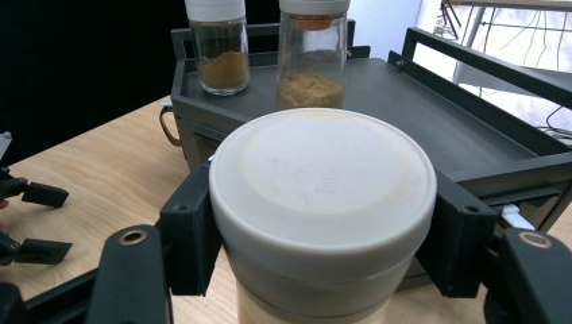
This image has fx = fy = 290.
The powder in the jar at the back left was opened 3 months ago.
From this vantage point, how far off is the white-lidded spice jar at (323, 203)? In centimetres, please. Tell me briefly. Around 6.6 centimeters.
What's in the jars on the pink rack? The rack is dark grey, not pink, and its jars hold a brownish powder.
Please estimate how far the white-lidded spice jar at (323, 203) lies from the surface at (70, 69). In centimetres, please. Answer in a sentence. It comes to 128.1 centimeters.
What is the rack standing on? A light wooden tabletop
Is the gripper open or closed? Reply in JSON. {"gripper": "closed around an object"}
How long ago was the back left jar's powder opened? 3 months ago
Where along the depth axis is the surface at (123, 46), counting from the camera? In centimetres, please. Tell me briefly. Roughly 115.1 centimeters.
